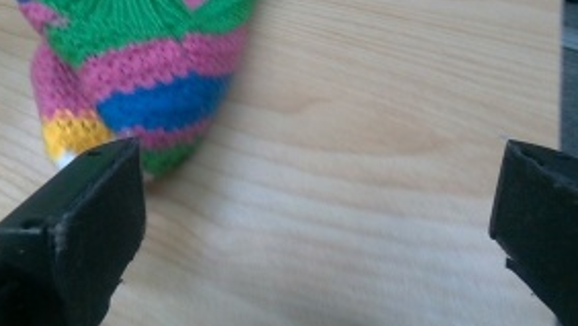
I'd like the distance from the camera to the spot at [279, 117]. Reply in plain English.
The z-distance from the camera to the spot at [279, 117] is 17.7 cm.
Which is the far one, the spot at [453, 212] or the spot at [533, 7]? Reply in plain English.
Of the spot at [453, 212] and the spot at [533, 7], the more remote from the camera is the spot at [533, 7].
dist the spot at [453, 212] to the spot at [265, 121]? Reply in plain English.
Between the spot at [453, 212] and the spot at [265, 121], the distance is 7.7 cm.
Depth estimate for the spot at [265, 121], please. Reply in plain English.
From where the picture was taken, the spot at [265, 121] is about 17.6 cm away.
